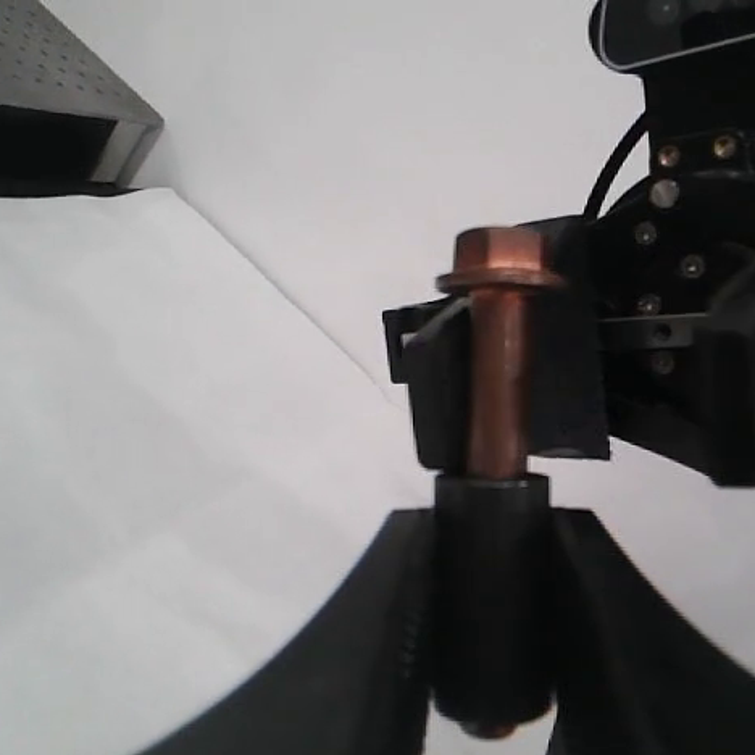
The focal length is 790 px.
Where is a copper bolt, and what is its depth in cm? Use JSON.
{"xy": [499, 262], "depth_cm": 11.3}
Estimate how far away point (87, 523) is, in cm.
44.1
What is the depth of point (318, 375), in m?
0.714
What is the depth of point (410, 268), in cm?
73.0
